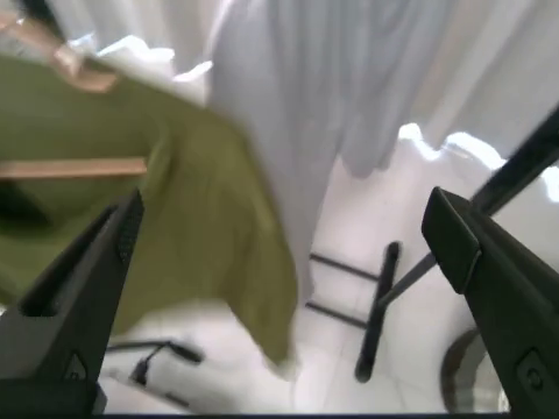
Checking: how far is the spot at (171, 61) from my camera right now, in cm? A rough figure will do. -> 152 cm.
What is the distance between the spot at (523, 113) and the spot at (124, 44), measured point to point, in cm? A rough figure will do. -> Roughly 150 cm in a straight line.
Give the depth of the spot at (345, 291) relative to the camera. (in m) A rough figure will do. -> Approximately 1.10 m.
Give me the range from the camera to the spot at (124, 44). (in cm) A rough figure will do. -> I'd say 156 cm.
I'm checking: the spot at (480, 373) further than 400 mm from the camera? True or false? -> true
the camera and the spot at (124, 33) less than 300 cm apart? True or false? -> true
